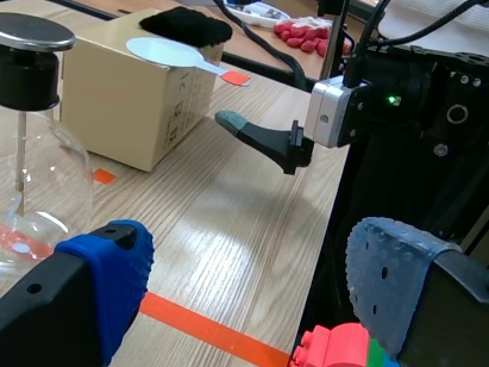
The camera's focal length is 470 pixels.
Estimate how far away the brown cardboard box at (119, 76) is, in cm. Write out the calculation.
Actual size ≈ 13.8 cm
Edges: (81, 33), (178, 141)
Size in pixels = √((178 - 81)² + (141 - 33)²) = 145 px
Depth = focal length × actual size / size in pixels = 470 × 13.8 / 145 = 44.7 cm
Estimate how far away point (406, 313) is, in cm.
10.9
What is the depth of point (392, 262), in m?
0.113
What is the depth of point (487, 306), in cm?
8.4
